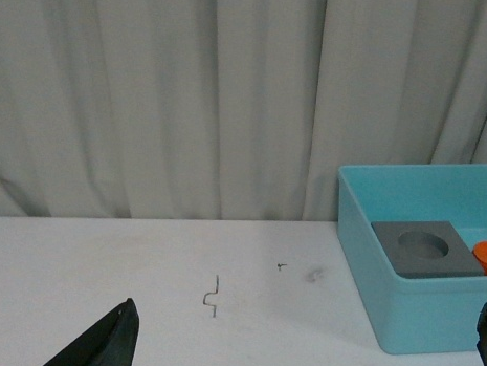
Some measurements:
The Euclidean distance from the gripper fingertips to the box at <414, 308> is 30.4cm.
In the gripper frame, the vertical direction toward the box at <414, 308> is down.
